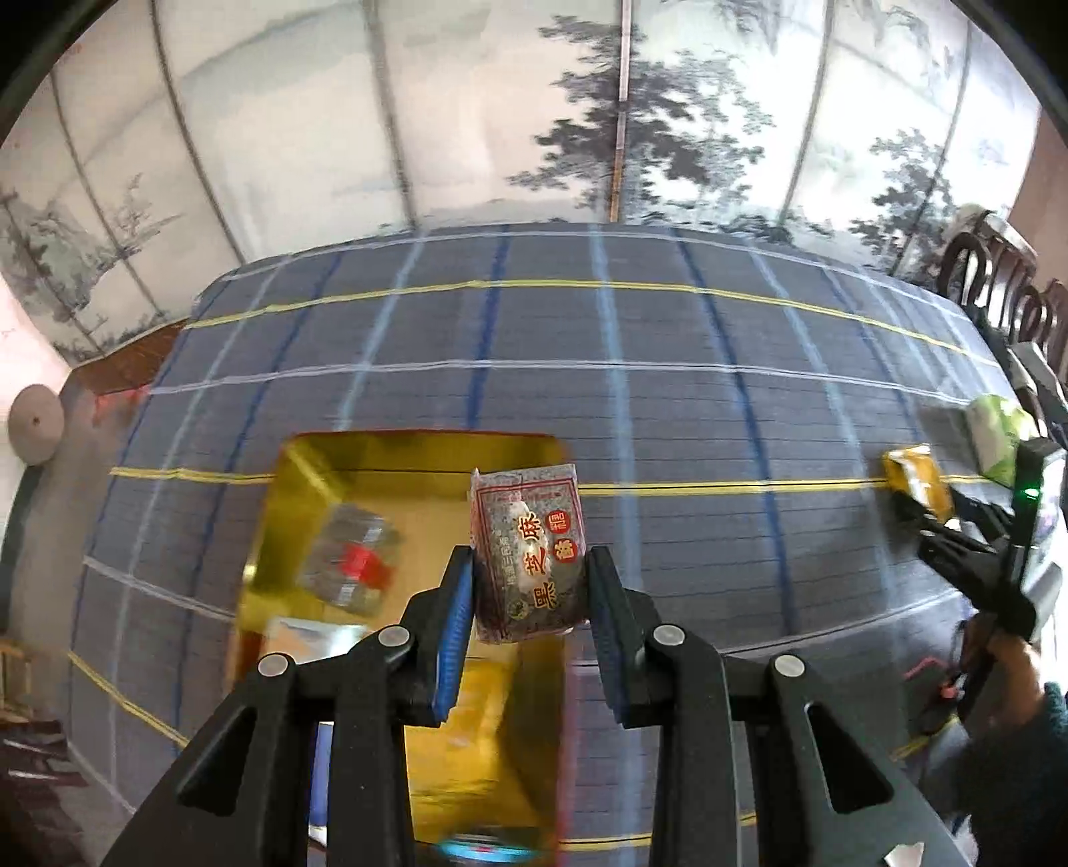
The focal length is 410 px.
**For my lab report, what is the width of the snack packet near [526, 557]? No need to be exact. Reply in plain English.**
Maybe 0.03 m.

**How long does the snack packet near [526, 557] measure from end to end? No need to be exact. Reply in plain English.**
around 0.05 m

